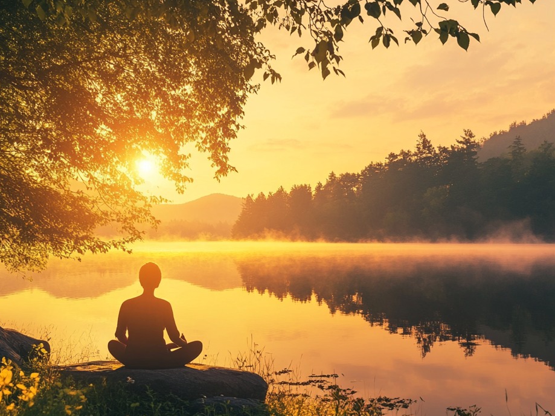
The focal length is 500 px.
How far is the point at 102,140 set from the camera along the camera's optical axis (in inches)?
646

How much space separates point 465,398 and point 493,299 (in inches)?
767

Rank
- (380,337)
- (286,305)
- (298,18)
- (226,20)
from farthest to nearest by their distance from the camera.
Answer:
(286,305) > (380,337) > (226,20) > (298,18)

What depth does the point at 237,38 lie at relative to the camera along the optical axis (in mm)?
15469

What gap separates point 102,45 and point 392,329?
1641cm

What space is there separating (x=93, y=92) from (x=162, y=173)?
3.50 m

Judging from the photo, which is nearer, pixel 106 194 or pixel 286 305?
pixel 106 194

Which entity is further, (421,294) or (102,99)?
(421,294)

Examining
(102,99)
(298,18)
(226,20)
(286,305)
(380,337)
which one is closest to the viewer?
(298,18)

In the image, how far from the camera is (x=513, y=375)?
15.3 metres

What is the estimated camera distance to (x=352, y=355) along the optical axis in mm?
18051

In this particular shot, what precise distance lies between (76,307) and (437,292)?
926 inches

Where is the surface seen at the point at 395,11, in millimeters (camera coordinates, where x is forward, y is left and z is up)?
(6540, -1528, 2531)

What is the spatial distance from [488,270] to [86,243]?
139 ft

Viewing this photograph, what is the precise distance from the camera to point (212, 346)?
1946 centimetres

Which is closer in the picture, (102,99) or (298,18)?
(298,18)

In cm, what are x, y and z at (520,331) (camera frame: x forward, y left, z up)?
(2204, -1094, -554)

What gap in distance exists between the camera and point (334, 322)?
974 inches

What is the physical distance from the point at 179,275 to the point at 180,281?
20.6 feet

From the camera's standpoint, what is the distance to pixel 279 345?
1976 cm

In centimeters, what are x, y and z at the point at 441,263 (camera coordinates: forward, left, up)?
(6030, -1991, -677)

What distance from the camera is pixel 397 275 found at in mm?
46466

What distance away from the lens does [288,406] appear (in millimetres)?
10261
